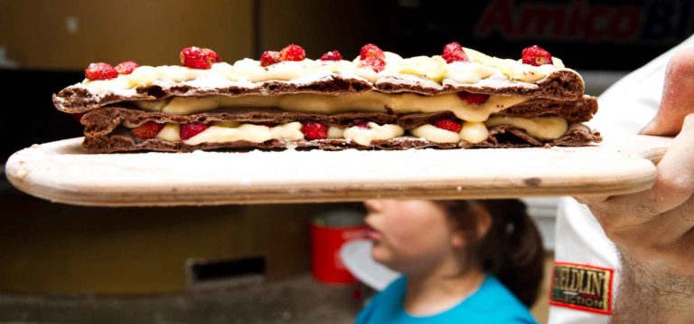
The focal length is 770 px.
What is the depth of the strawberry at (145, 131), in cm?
50.4
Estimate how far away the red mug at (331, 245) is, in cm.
133.7
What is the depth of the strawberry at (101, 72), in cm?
50.3
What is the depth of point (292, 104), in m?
0.515
